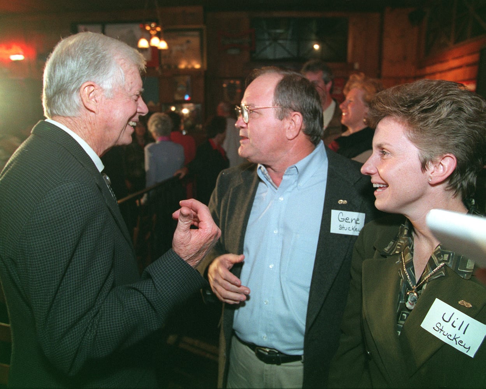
Q1. 10 cm of clearance, enough for the suit lapel at x=330, y=242? (yes/no)
A1. Yes

Q2. Set the gripper width for the name tag at x=346, y=222: how wide is it?
A2. About 8.0 cm

Q3. Which object, the light blue button-down shirt or the gold necklace, has more distance to the camera?
A3. The light blue button-down shirt

Q4. Need the suit lapel at x=330, y=242's length.
A4. About 42.2 cm

